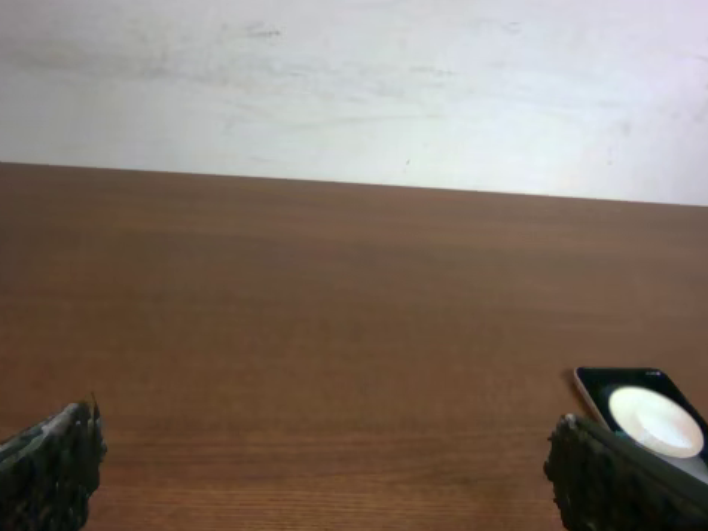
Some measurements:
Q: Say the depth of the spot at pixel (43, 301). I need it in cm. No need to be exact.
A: 37 cm.
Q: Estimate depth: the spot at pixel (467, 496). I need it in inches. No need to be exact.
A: 11 in.
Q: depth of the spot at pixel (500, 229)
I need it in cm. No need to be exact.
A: 55 cm.
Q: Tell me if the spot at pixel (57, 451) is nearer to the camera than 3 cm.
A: No.
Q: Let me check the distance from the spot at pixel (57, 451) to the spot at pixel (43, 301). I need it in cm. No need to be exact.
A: 35 cm.
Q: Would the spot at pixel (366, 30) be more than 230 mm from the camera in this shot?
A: Yes.
